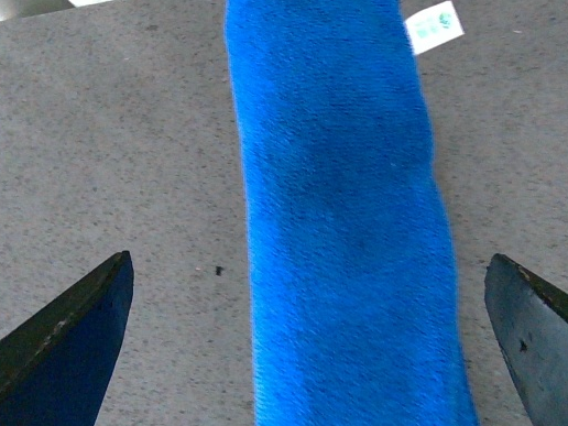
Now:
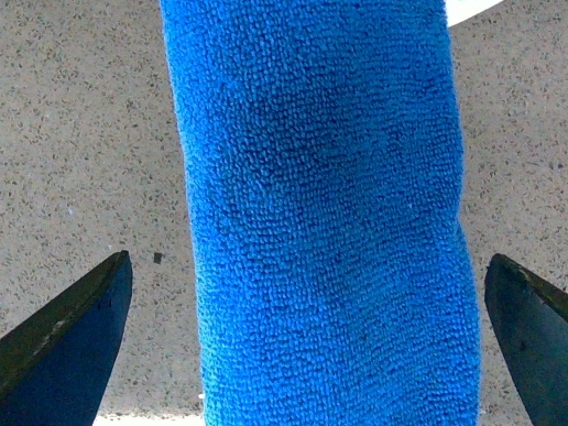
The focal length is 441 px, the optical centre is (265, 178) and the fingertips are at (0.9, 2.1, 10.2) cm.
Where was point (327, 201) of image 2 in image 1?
[331, 153]
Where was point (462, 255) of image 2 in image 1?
[434, 198]
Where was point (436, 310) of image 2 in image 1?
[417, 234]
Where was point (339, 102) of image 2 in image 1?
[337, 94]
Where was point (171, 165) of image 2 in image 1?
[231, 196]
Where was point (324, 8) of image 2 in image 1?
[324, 41]
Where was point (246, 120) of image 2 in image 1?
[278, 104]
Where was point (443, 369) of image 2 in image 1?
[425, 277]
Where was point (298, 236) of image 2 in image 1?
[312, 172]
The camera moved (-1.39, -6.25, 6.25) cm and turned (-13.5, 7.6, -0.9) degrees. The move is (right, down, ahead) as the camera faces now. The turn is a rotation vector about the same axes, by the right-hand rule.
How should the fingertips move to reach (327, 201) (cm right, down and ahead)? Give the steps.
In image 1: (331, 153)
Lens distortion: small
Without the rotation = (331, 153) rotated by (13.5, -7.6, 0.9) degrees = (274, 47)
Parallax in y = 47 - 201 = -154 px
Pixels from centre = 47 - 178 = -131 px
Depth = (focal length * move down - pixels from centre * move ahead) / parallax = (441 * (-6.25) - (-131) * 6.25) / (-154) = (-2756.25 - (-818.75)) / (-154) = -1937.5 / (-154) = 12.6 cm
Right of the camera = (x - centre x) * depth / focal length = (327 - 265) * 12.6 / 441 = 1.8 cm
Down from the camera = (y - centre y) * depth / focal length = (201 - 178) * 12.6 / 441 = 0.7 cm
From the fingertips = (right, down, depth) - fingertips = (1.8, 0.7, 12.6) - (0.9, 2.1, 10.2) = (0.9, -1.4, 2.4) cm
Between the fingers? no
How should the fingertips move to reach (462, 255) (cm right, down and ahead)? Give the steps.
In image 1: (434, 198)
Lens distortion: small
Without the rotation = (434, 198) rotated by (13.5, -7.6, 0.9) degrees = (372, 96)
Parallax in y = 96 - 255 = -159 px
Pixels from centre = 96 - 178 = -82 px
Depth = (focal length * move down - pixels from centre * move ahead) / parallax = (441 * (-6.25) - (-82) * 6.25) / (-159) = (-2756.25 - (-512.5)) / (-159) = -2243.75 / (-159) = 14.1 cm
Right of the camera = (x - centre x) * depth / focal length = (462 - 265) * 14.1 / 441 = 6.3 cm
Down from the camera = (y - centre y) * depth / focal length = (255 - 178) * 14.1 / 441 = 2.5 cm
From the fingertips = (right, down, depth) - fingertips = (6.3, 2.5, 14.1) - (0.9, 2.1, 10.2) = (5.4, 0.4, 3.9) cm
Between the fingers? no
